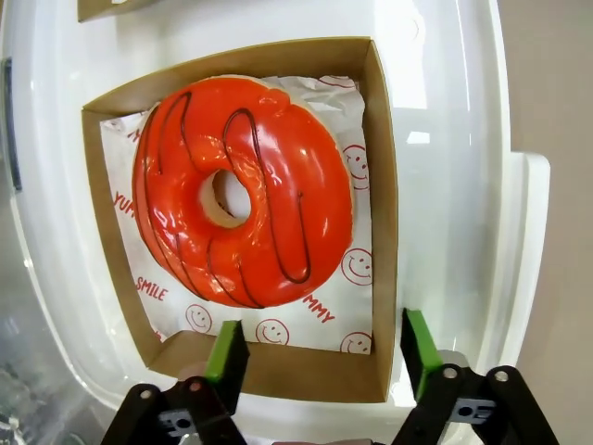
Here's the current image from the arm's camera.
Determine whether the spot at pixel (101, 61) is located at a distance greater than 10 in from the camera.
No
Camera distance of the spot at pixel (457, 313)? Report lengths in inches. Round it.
From the lens, the spot at pixel (457, 313) is about 5 in away.
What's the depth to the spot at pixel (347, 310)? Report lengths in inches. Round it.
Measured from the camera, the spot at pixel (347, 310) is 6 in away.
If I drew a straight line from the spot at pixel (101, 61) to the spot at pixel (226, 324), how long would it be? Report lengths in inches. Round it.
A string stretched from the spot at pixel (101, 61) to the spot at pixel (226, 324) would measure 6 in.
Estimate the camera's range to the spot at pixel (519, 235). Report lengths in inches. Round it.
The image puts the spot at pixel (519, 235) at a depth of 4 in.
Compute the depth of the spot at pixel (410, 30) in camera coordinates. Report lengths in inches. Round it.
The spot at pixel (410, 30) lies at roughly 4 in from the camera.
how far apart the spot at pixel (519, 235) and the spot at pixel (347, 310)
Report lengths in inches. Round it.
The Euclidean distance from the spot at pixel (519, 235) to the spot at pixel (347, 310) measures 3 in.
